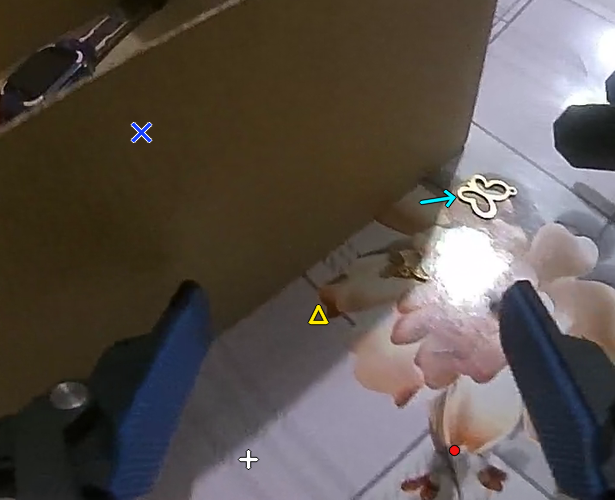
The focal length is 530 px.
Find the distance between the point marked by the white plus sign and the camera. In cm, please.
15.0 centimetres.

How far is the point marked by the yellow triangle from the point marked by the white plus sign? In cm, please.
5.2 centimetres.

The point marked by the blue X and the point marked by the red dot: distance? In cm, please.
12.2 centimetres.

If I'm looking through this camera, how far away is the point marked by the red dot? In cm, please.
14.6 centimetres.

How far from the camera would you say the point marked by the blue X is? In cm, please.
9.3 centimetres.

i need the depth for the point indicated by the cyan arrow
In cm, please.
19.3 centimetres.

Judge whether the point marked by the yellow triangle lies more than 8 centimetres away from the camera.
Yes.

